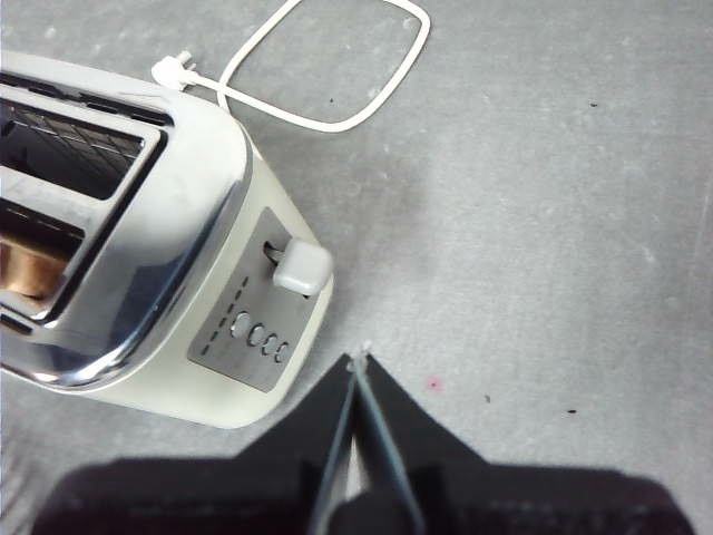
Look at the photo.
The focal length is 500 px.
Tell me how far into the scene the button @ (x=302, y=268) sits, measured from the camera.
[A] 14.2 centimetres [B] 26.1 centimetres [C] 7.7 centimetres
B
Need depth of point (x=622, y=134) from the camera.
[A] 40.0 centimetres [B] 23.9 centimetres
A
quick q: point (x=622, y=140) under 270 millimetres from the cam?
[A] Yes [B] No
B
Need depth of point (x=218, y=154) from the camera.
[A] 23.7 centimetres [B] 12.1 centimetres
A
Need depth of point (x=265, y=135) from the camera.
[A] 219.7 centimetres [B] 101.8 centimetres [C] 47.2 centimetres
C
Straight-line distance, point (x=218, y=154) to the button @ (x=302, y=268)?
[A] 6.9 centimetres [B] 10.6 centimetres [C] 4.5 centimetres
A
